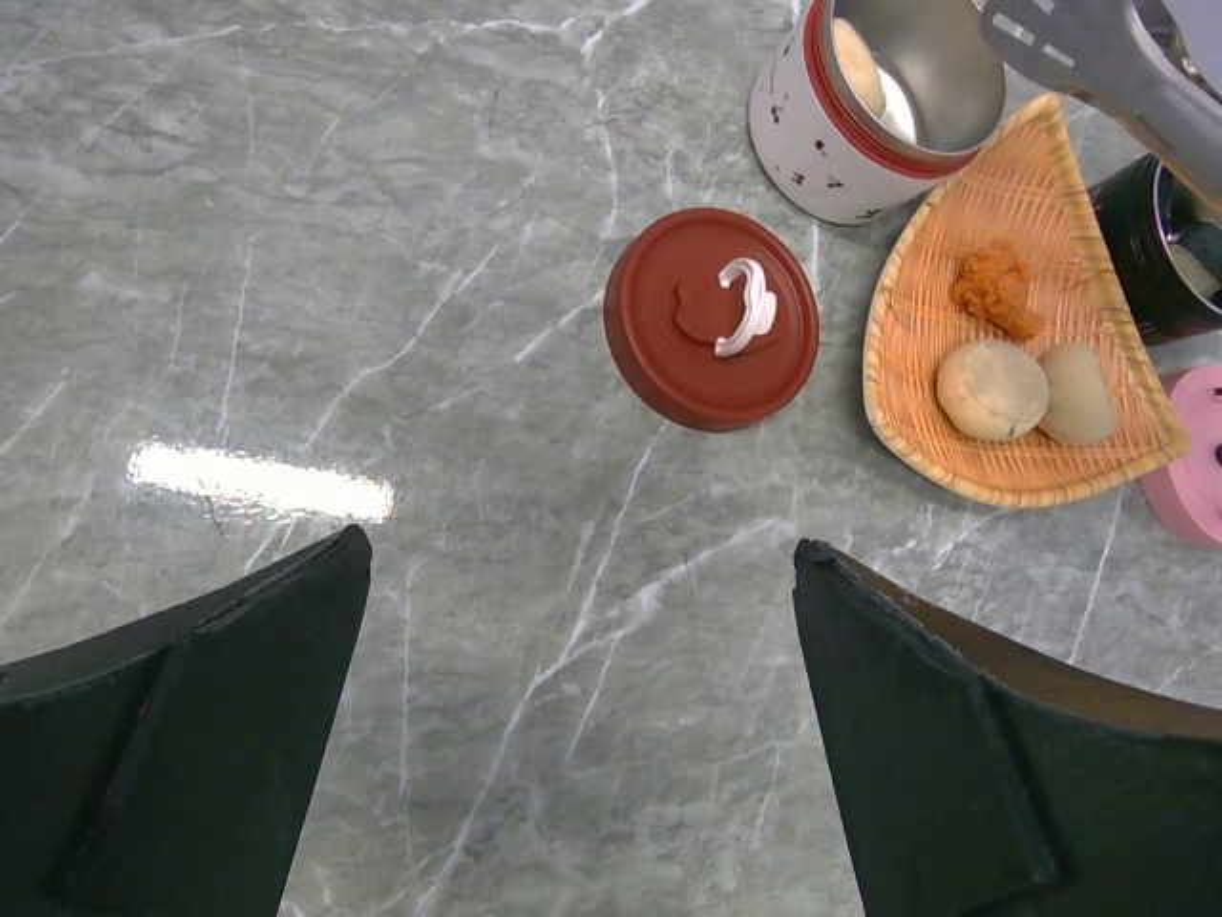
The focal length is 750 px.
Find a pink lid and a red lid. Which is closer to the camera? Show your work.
Pink lid: pixel (1186, 488), depth: about 47.0 cm
Red lid: pixel (669, 310), depth: about 37.1 cm
Comparison: 37.1 < 47.0
Closer to the camera: red lid
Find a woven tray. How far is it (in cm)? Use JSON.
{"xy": [1020, 191], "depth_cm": 43.8}
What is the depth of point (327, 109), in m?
0.35
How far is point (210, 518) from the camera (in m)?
0.30
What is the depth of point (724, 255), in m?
0.38
